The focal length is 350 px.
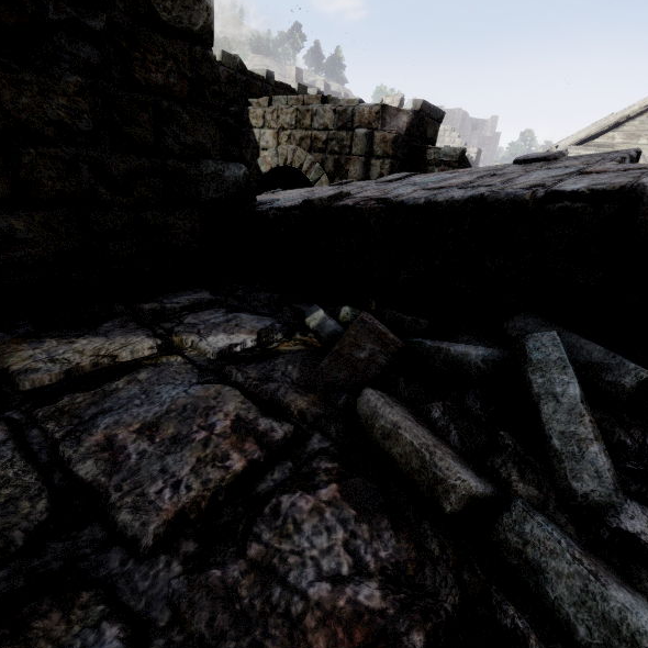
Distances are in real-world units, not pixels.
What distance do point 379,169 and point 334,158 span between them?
1.29m

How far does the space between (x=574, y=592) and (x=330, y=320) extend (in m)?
1.97

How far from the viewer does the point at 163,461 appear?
1554 mm

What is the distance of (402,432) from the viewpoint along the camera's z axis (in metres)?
1.52

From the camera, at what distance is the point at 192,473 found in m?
1.51

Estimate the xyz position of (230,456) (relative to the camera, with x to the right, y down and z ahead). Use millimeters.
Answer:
(-435, 615, 1622)

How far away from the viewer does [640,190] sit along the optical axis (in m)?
1.42

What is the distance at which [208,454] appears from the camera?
1.62 meters

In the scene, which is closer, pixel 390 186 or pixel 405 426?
pixel 405 426

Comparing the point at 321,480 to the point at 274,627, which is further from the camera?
the point at 321,480

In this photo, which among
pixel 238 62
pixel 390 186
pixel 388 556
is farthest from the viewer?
pixel 238 62

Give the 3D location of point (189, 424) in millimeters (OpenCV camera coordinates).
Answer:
(-690, 517, 1799)

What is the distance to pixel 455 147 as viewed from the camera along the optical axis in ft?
24.3

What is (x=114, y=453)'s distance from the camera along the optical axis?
1575 millimetres

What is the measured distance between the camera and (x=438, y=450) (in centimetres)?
142

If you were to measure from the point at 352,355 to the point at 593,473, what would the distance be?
4.11 ft

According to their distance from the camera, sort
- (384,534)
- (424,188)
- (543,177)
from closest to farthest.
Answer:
1. (384,534)
2. (543,177)
3. (424,188)

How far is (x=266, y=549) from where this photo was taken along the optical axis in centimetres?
123

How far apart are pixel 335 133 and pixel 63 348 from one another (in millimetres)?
7694

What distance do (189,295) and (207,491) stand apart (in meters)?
2.50

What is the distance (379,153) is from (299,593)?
26.4ft

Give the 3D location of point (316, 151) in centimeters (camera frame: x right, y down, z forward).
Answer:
(-18, -422, 866)

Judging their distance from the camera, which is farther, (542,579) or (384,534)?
(384,534)
